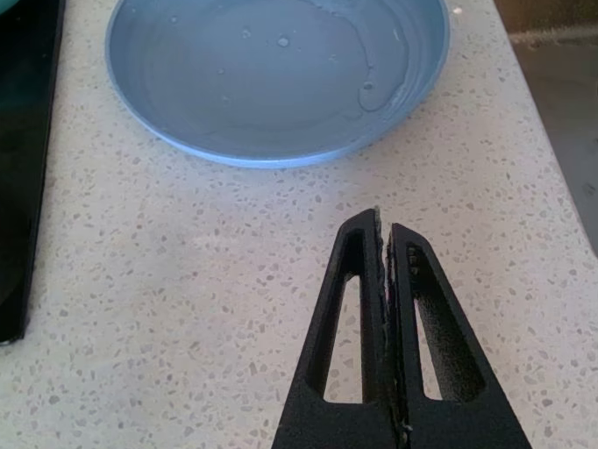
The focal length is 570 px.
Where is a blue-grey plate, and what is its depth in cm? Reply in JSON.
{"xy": [281, 29], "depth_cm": 37.8}
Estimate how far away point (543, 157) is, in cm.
32.9
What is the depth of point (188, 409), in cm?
26.9
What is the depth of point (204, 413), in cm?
26.8
